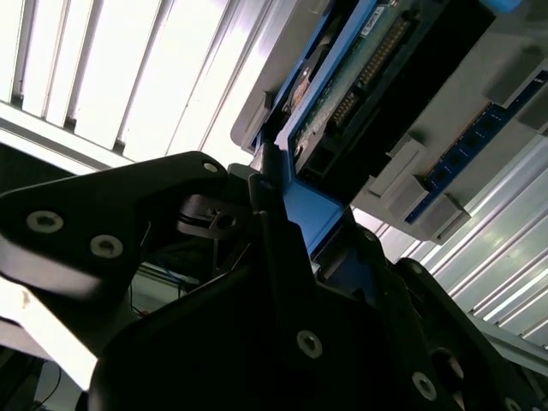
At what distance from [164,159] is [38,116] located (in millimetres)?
232

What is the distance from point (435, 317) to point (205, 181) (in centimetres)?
8.2

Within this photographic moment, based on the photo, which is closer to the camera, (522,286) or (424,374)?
(424,374)

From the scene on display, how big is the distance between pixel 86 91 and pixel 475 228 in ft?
1.153

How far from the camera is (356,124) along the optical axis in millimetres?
104

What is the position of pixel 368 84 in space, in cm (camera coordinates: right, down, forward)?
(2.8, -3.5, 9.9)

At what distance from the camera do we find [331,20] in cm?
18.8

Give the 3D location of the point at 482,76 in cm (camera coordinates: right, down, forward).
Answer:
(15.0, -9.1, 23.9)

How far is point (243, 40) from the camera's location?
23.4cm

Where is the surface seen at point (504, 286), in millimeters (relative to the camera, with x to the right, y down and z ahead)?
(243, 87, 351)

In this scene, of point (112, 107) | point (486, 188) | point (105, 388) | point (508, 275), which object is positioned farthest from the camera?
point (508, 275)

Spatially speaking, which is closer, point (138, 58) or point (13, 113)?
point (138, 58)

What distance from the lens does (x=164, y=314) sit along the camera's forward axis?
0.211ft

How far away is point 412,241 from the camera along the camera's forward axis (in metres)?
0.323

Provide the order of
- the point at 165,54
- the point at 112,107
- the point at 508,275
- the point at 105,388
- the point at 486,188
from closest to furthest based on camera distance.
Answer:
the point at 105,388 → the point at 165,54 → the point at 112,107 → the point at 486,188 → the point at 508,275

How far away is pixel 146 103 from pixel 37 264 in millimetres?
223

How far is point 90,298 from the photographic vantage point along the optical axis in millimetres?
64

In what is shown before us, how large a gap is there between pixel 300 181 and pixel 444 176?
0.190 meters

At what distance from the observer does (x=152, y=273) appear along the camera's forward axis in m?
1.257

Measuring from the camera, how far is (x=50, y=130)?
27.0 centimetres

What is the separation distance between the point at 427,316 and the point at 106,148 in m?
0.267

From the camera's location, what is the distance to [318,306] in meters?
0.073

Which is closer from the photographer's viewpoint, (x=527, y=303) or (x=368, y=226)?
(x=368, y=226)
